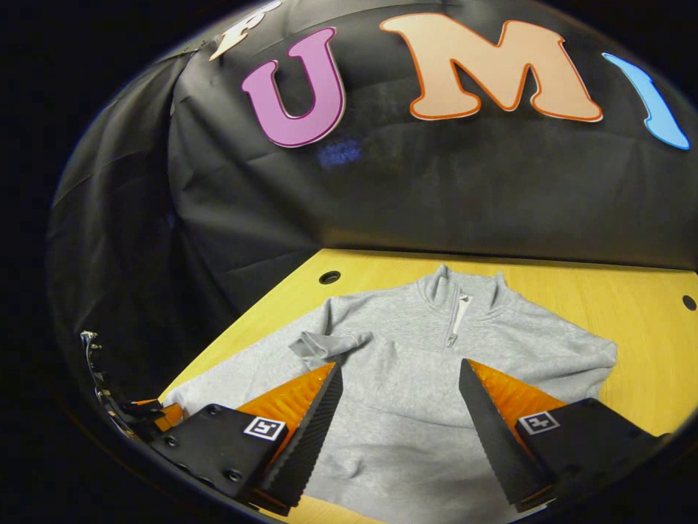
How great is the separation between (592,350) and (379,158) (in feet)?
1.719

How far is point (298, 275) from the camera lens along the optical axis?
65.8cm

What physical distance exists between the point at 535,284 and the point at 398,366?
311mm

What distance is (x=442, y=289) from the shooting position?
399 millimetres

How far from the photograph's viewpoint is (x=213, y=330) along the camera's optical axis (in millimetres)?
807

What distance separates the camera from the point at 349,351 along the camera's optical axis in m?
0.340

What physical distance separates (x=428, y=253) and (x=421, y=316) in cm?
23.6

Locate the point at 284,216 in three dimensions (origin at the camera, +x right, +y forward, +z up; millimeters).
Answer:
(-186, 639, 143)

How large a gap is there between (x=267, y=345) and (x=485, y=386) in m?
0.400

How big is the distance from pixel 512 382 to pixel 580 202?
1.426 feet

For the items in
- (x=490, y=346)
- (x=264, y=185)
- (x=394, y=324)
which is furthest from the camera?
(x=264, y=185)

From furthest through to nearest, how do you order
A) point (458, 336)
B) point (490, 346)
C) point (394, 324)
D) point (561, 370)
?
point (394, 324)
point (458, 336)
point (490, 346)
point (561, 370)

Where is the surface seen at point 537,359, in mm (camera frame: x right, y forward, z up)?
(235, 209, -146)

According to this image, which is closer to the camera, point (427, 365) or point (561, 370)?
point (561, 370)

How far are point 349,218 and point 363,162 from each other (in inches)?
6.37

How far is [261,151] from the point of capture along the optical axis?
1.672 feet

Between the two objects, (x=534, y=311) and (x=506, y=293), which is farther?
(x=506, y=293)

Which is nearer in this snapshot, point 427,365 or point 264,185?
point 427,365

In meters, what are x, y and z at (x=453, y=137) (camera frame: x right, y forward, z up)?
(0.176, 0.347, 0.261)

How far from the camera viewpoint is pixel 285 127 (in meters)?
0.443

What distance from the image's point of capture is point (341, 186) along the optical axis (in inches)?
20.41

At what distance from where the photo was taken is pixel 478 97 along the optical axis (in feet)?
0.891

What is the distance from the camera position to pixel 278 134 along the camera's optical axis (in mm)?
462
